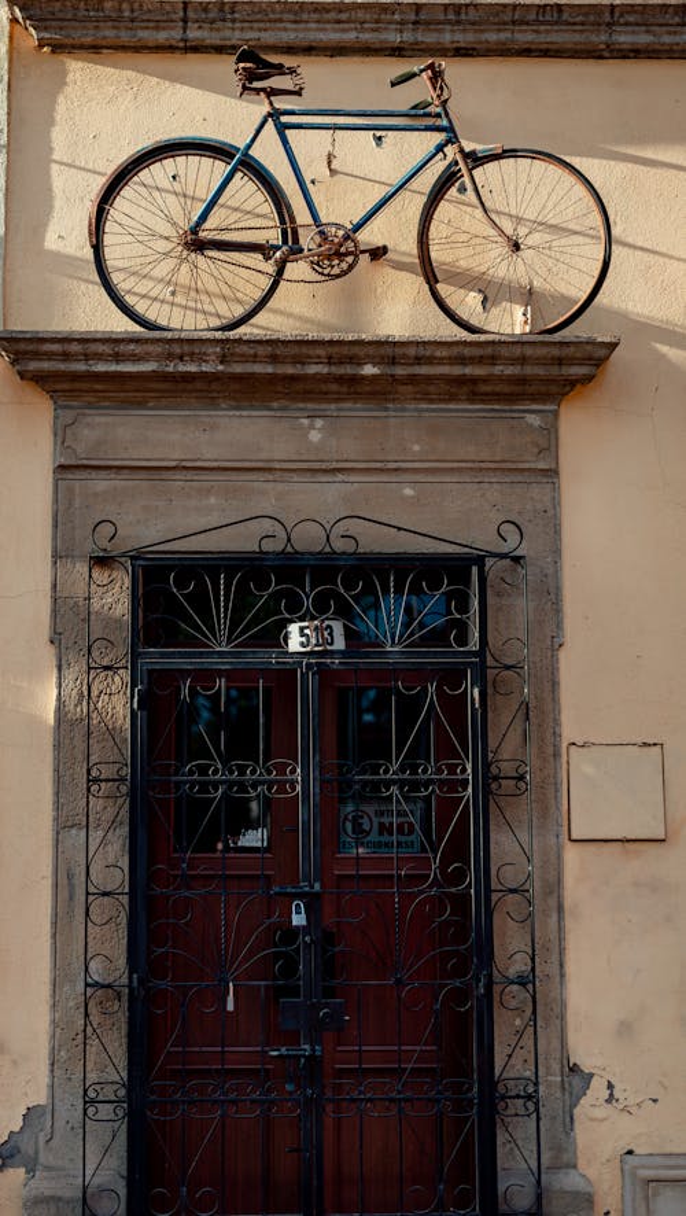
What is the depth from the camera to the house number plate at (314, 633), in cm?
672.3
